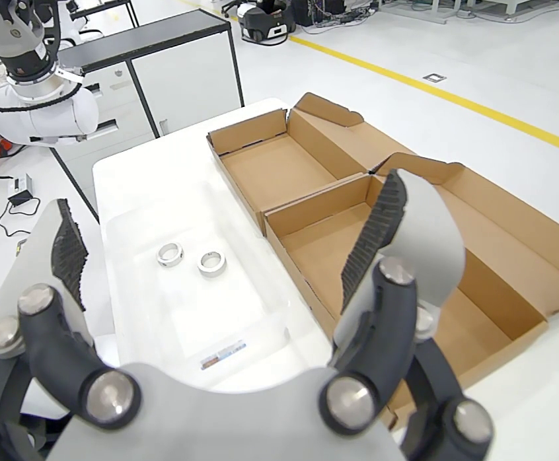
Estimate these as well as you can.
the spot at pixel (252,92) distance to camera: 265.0 cm
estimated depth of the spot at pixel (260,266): 55.5 cm
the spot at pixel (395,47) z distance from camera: 295.3 cm
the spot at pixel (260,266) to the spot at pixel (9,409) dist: 49.3 cm
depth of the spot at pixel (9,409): 6.3 cm
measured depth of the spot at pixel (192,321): 49.7 cm
